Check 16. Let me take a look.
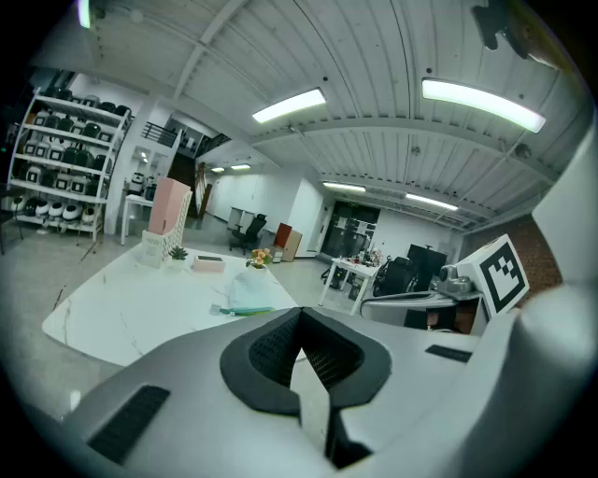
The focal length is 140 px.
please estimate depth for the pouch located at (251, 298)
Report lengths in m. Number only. 0.42
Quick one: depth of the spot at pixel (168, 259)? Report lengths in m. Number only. 0.41
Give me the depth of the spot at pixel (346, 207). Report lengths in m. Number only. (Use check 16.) 4.73
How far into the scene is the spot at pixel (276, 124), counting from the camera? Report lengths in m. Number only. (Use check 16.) 2.31
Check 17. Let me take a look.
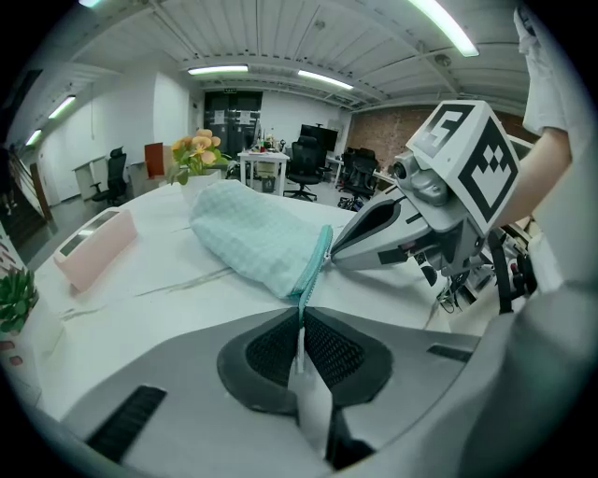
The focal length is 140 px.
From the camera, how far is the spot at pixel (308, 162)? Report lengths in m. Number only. 2.24
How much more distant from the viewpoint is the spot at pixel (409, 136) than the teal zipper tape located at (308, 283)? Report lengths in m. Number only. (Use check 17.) 1.83
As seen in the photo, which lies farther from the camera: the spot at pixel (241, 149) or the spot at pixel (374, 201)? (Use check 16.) spot at pixel (374, 201)
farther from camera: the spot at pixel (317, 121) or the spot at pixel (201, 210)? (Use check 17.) spot at pixel (317, 121)
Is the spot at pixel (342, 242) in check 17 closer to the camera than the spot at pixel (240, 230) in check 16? Yes
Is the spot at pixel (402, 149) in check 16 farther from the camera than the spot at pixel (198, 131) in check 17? Yes
